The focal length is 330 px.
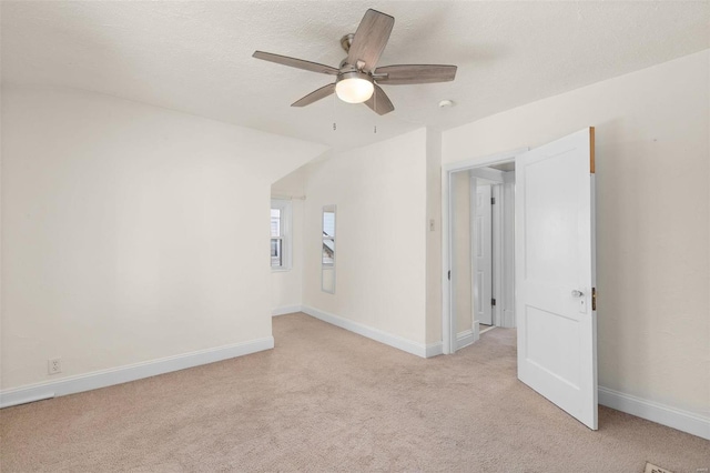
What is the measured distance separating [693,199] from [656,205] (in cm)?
19

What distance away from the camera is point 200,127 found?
3395mm

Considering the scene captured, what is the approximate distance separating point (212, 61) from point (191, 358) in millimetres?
2716

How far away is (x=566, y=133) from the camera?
2.72m

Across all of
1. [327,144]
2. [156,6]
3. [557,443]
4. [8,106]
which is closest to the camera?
[156,6]

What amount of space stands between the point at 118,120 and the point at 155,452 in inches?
106

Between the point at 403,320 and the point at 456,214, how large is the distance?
55.5 inches

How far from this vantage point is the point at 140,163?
3.06 m

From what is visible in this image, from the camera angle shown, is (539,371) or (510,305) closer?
(539,371)

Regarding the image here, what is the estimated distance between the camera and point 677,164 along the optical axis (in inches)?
87.4

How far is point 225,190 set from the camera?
11.7 feet

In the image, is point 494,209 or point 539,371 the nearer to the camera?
point 539,371

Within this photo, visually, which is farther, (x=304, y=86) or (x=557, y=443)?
(x=304, y=86)

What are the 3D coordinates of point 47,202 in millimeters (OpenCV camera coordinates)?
(-2473, -272, 2645)

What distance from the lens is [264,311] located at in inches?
151

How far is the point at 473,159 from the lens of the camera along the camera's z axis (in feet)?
11.2

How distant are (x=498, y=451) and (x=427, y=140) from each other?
2.84 meters

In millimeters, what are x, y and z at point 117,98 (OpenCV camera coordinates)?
(-2111, -1225, 2920)

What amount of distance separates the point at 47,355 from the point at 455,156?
413 cm

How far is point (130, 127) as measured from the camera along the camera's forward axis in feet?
9.85

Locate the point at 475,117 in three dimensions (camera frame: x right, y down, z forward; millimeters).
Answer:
(1206, -1195, 3299)

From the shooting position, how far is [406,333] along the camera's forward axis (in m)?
3.78

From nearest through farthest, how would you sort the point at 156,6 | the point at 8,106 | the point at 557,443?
1. the point at 156,6
2. the point at 557,443
3. the point at 8,106
